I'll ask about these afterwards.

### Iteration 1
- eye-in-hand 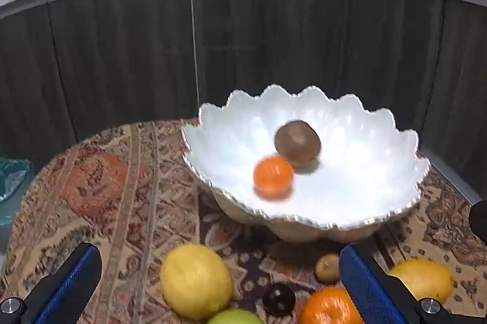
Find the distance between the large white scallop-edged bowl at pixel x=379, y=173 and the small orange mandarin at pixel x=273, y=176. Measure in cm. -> ~14.4 cm
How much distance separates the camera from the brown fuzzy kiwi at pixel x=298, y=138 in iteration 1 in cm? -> ~33.6 cm

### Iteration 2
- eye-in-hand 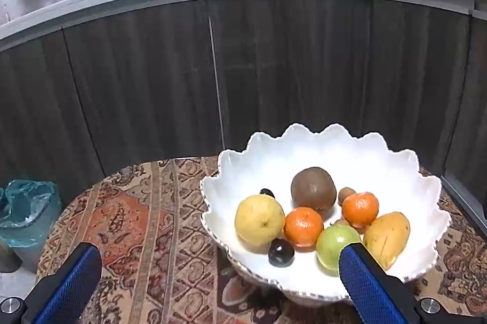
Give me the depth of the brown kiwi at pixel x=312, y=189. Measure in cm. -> ~32.4 cm
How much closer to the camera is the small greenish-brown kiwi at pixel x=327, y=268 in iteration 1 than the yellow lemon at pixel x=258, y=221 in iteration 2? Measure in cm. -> 6.1 cm
